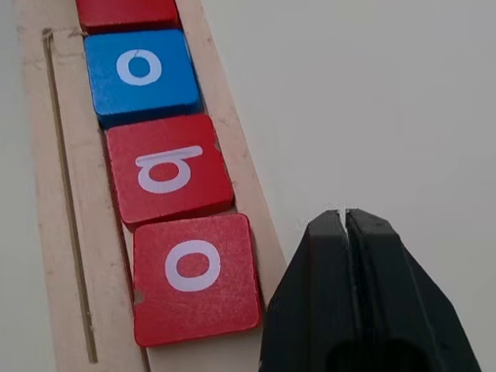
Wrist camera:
For the blue block at 141,78, the width is 3.2 centimeters.
